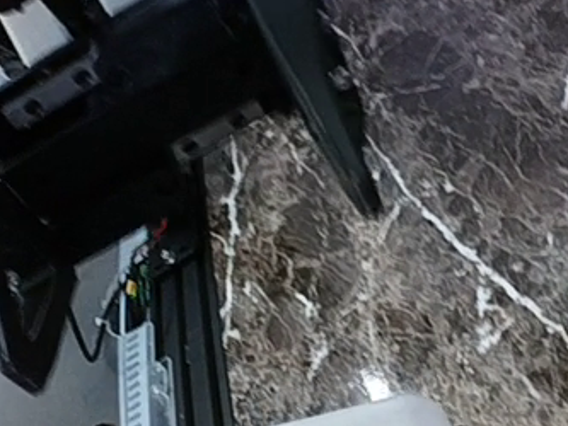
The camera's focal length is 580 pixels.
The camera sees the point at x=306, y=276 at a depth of 17.9 inches.
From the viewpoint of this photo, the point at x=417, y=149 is 17.8 inches away.
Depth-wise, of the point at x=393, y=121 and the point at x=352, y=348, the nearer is the point at x=352, y=348.
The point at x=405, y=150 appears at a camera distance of 18.1 inches.
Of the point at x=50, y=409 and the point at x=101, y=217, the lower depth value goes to the point at x=101, y=217.
